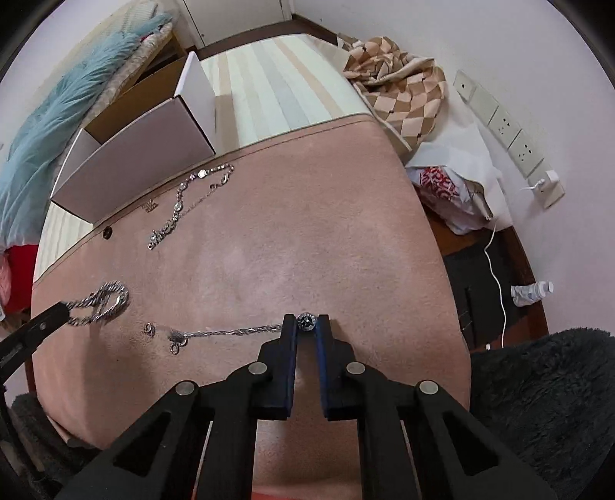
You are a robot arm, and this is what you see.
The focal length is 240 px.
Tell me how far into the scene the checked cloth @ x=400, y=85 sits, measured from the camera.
~0.500 m.
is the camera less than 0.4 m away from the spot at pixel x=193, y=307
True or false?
True.
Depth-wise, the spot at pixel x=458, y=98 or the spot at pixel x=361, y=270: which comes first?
The spot at pixel x=361, y=270.
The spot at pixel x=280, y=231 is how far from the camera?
~0.151 m.
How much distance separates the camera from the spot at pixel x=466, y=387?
~0.106 m.
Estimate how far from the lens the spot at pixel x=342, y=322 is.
~0.129 m.
